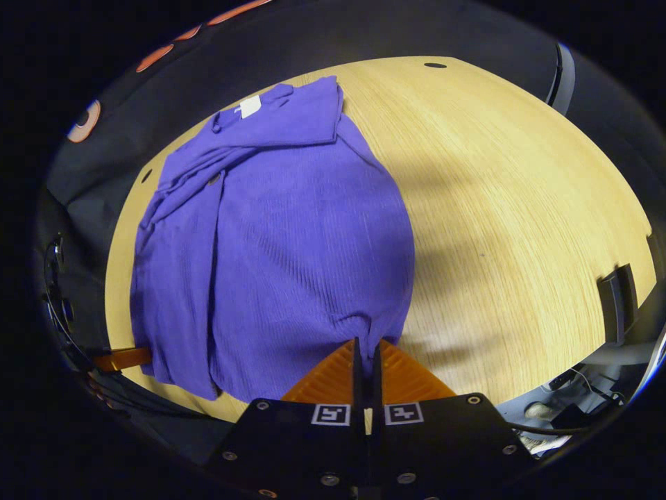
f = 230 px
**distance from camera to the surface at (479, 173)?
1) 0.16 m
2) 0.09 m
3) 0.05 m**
1)

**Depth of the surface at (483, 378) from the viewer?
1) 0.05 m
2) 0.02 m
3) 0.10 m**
3)

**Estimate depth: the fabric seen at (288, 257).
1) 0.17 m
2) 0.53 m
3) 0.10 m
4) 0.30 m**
1)

